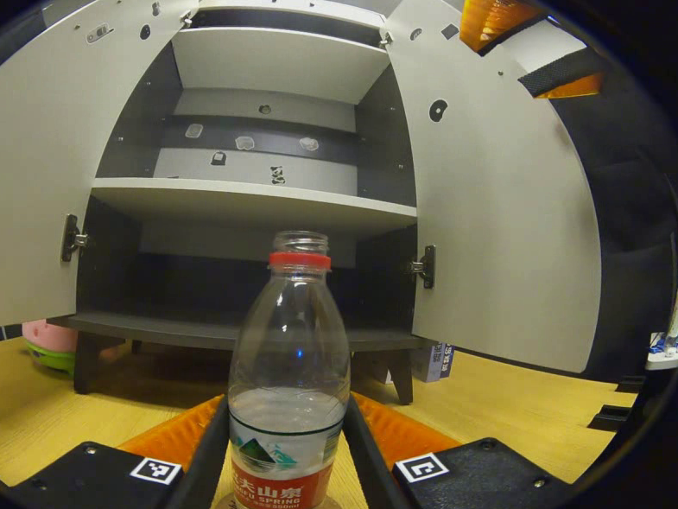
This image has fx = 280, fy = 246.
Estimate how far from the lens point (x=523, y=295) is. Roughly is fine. ~23 cm.
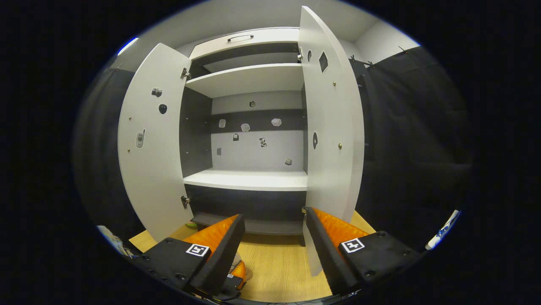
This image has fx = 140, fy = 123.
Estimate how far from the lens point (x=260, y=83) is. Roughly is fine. ~55 cm.
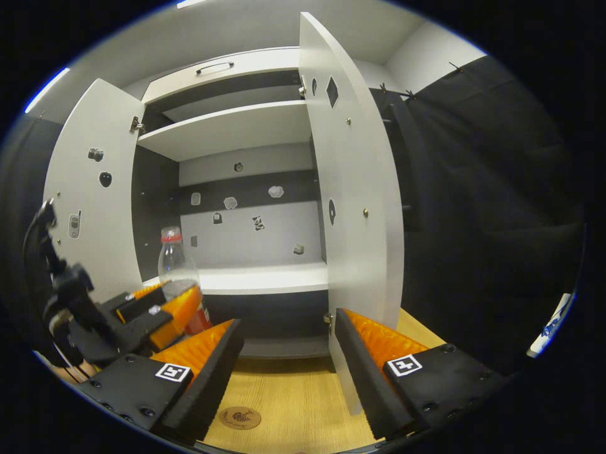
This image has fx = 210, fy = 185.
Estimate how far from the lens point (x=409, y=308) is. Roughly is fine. ~97 cm.
